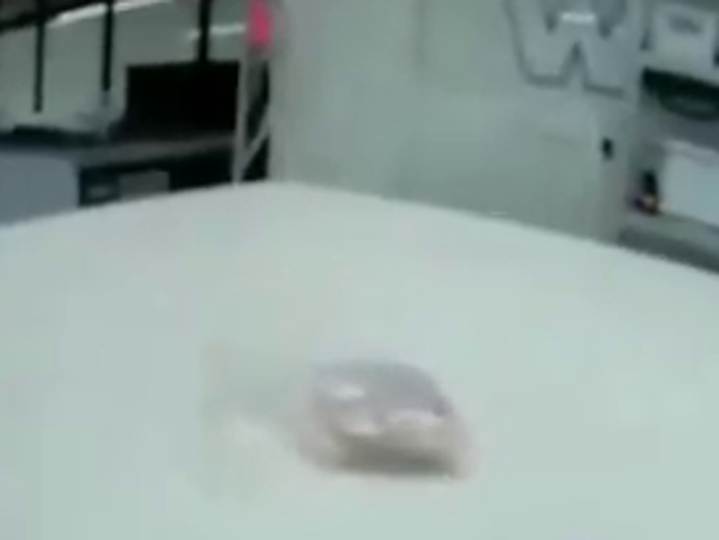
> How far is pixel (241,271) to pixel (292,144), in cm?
189.7
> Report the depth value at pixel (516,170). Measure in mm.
1982
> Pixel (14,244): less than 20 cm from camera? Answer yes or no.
no
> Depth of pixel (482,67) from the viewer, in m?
1.955
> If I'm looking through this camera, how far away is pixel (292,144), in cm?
224.8
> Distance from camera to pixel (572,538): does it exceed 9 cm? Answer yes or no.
yes
